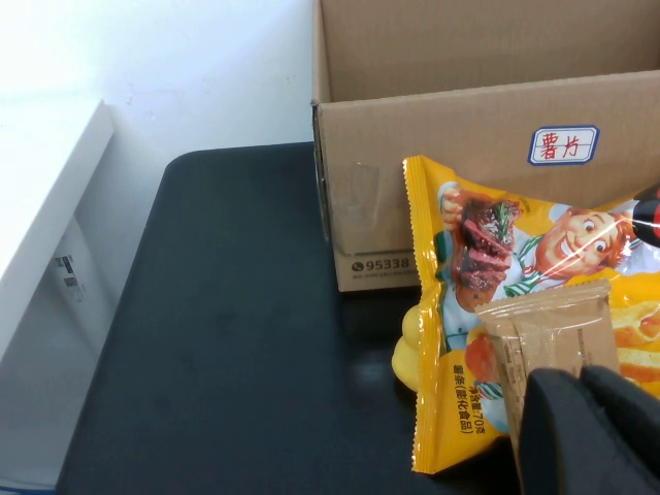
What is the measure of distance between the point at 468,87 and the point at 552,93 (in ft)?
0.78

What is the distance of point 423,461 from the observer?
0.34 meters

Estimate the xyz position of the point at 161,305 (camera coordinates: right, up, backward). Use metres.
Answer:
(-0.121, -0.037, -0.459)

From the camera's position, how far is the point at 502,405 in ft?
1.01

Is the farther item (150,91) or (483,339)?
(150,91)

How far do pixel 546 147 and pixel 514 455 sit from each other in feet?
0.58

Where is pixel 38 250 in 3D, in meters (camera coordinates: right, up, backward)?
(-0.207, 0.004, -0.453)

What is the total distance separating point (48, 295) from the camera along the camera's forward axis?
0.59 m

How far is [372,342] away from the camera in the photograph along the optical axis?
0.41 metres

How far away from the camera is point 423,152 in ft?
1.20

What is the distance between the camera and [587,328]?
0.28 meters

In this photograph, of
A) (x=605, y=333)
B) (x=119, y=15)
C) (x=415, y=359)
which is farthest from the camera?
(x=119, y=15)

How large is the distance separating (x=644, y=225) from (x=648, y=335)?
5.3cm

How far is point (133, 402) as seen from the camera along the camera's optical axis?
39.4 centimetres

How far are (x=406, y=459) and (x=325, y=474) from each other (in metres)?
0.05

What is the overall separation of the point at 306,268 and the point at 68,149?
227 millimetres

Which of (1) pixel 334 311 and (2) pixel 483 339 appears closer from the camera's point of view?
(2) pixel 483 339

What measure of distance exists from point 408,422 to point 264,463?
0.283 ft

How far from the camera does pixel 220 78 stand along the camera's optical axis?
0.57 metres

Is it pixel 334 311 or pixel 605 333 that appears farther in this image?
pixel 334 311

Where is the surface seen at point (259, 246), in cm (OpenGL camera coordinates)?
(-5.4, 0.7, -50.2)

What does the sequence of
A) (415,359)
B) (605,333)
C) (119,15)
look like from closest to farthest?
(605,333) → (415,359) → (119,15)

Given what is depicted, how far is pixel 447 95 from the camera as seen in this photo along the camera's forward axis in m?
0.34
